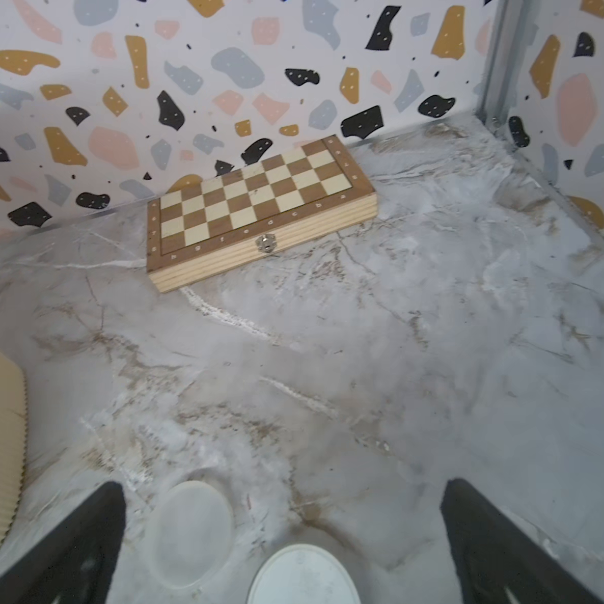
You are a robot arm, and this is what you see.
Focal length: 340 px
the white lid at (302,579) approach depth from the fingertips: 43 mm
pre-approach TCP alignment for the white lid at (302,579): Right: 9 mm / down: 124 mm
